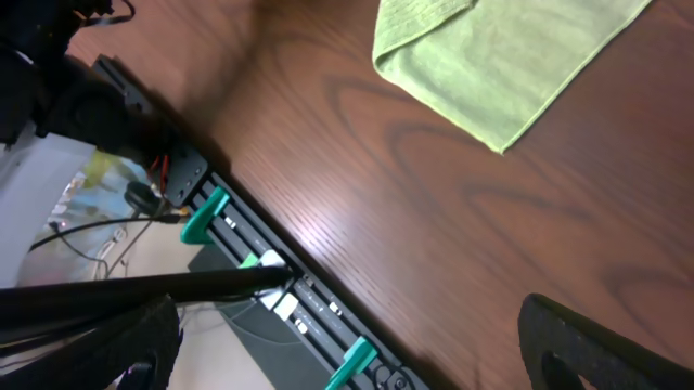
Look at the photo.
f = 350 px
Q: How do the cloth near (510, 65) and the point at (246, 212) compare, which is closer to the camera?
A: The cloth near (510, 65)
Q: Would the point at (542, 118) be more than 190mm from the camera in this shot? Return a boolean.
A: True
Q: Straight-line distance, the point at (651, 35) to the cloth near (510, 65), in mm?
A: 116mm
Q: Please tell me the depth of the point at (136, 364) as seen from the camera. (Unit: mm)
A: 78mm
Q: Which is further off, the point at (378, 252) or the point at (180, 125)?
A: The point at (180, 125)
